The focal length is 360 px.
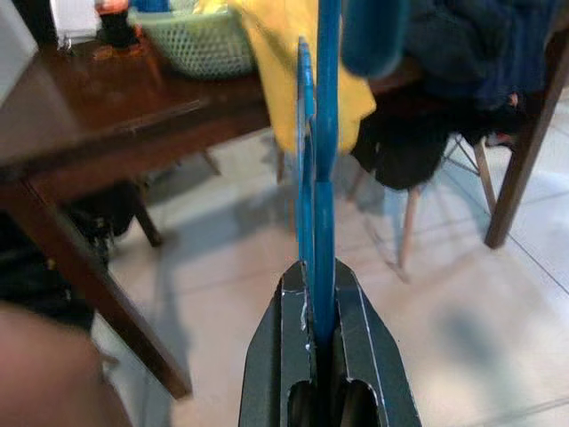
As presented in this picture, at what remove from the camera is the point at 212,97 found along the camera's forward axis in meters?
0.420

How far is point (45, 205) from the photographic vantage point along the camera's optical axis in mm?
413

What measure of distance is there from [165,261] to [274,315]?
1.083 metres

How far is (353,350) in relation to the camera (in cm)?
6.9

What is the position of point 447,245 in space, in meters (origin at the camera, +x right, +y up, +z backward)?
(0.459, -0.095, -1.008)

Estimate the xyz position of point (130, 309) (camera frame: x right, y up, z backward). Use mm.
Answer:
(-248, -155, -575)

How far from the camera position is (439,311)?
859 millimetres

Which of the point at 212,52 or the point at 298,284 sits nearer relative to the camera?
the point at 298,284

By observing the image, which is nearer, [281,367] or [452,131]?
[281,367]

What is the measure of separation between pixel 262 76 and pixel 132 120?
15.6 centimetres

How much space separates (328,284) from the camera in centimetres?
7.7

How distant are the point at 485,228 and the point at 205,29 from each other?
96.0cm

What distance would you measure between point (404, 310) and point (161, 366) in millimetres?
565

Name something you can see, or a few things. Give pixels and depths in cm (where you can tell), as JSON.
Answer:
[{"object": "bench", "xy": [133, 115], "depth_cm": 41.0}, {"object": "blue hanger", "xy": [318, 159]}, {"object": "green basket", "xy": [200, 39], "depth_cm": 42.1}]

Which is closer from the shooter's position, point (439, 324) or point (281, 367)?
point (281, 367)

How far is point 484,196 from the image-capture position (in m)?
1.139

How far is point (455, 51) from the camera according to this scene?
1.571 feet

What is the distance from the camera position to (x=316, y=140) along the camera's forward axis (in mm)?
74
